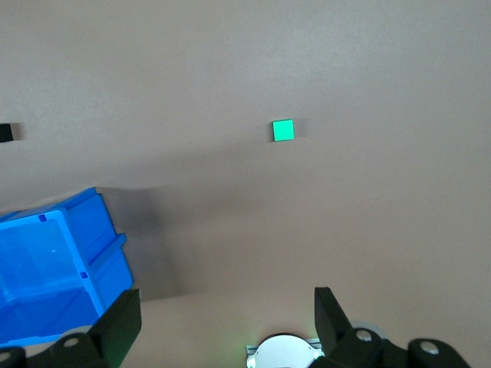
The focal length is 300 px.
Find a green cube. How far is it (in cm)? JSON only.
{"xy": [281, 126], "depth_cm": 54.0}
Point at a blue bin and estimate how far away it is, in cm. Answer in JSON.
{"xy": [65, 271], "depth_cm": 67.9}
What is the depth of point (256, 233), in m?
0.630
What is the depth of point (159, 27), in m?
0.528
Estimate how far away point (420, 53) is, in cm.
51.2
